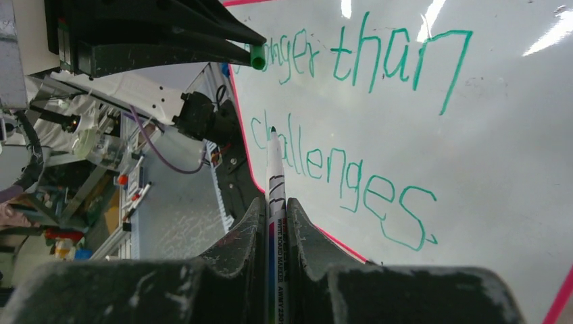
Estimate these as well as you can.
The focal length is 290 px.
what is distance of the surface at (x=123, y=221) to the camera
It's 87.7 centimeters away.
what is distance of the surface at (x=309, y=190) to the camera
It's 39.7 centimeters away.
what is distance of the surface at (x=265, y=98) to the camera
It's 39.4 centimeters away.
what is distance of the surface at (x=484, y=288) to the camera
It's 3.3 centimeters away.
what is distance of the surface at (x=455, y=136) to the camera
It's 21.1 centimeters away.
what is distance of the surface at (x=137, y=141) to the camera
It's 102.3 centimeters away.
